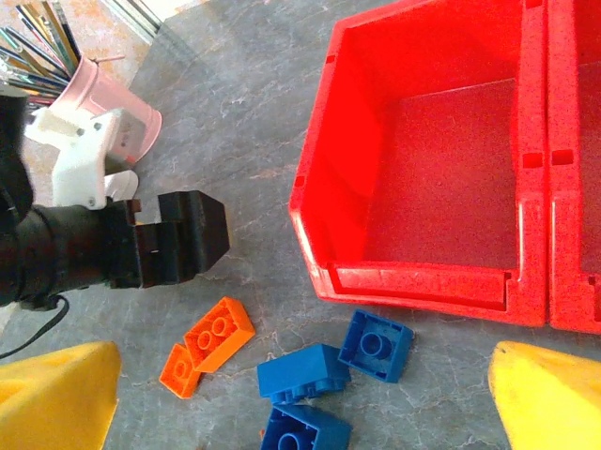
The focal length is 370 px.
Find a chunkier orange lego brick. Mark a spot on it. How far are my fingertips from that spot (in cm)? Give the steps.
Where the fingertips would meet: pixel (305, 359), depth ≈ 9.3 cm
Chunkier orange lego brick: pixel (223, 330), depth ≈ 26.8 cm
Ahead = object depth − fingertip depth = 26.8 − 9.3 = 17.5 cm
Right of the fingertips ≈ -5.9 cm
Down from the fingertips ≈ 4.4 cm
Straight-line distance = √(ahead² + right² + down²) = √(17.5² + (-5.9)² + 4.4²) = 19.0 cm
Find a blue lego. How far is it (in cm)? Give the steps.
Pixel: (377, 346)
Opposite edges: (346, 336), (406, 358)
Size in pixels = √((406 − 346)² + (358 − 336)²) = 64 px
Real size ≈ 3.6 cm
Distance from the camera = focal length × real size / size in pixels = 370 × 3.6 / 64 = 20.8 cm
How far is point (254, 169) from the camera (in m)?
0.35
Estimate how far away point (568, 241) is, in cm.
14.1
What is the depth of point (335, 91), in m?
0.23
